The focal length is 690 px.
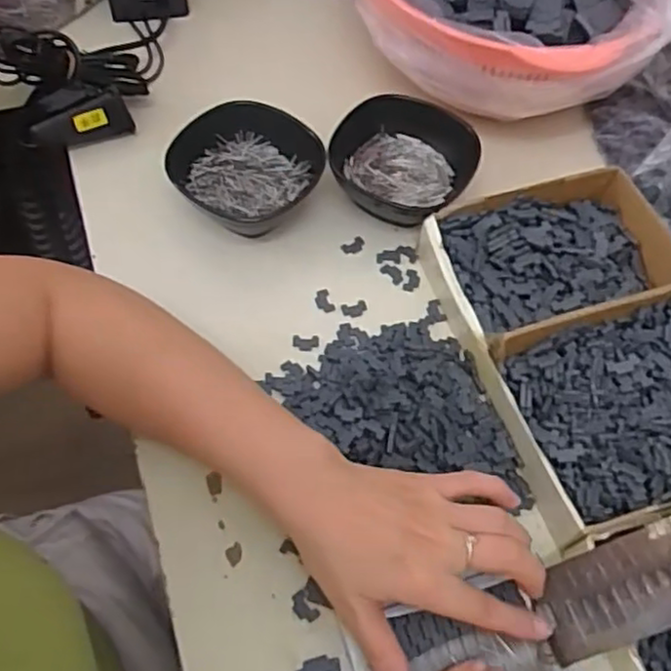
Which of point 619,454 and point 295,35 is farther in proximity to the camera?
point 295,35

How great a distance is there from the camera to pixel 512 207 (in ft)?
1.671

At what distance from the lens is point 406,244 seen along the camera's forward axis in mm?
533

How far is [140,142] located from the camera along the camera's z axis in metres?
0.569

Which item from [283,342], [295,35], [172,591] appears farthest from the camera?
[295,35]

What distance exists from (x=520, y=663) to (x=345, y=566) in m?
0.111

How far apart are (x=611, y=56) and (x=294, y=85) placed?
30.5 cm

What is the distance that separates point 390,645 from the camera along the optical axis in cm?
35.1

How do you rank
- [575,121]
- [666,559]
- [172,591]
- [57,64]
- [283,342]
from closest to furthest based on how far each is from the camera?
[666,559], [172,591], [283,342], [57,64], [575,121]

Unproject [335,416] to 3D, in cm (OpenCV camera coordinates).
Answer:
(0.0, 5.3, 44.7)

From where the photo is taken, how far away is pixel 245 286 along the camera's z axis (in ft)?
1.679

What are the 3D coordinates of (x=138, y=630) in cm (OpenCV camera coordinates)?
(-14.6, 21.9, 50.8)

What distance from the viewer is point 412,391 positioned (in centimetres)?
45.0

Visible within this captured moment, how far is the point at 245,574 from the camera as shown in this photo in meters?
0.407

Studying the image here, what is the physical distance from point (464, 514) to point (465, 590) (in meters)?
0.039

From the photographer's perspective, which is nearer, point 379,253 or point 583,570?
point 583,570

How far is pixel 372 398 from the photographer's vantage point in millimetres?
448

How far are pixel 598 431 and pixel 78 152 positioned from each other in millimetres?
448

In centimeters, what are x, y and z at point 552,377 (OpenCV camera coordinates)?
(13.7, 2.7, 43.4)

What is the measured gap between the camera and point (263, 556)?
1.356 feet

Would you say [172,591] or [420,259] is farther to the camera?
[420,259]

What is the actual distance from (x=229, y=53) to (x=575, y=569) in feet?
1.804

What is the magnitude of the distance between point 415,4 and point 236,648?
44.8 centimetres
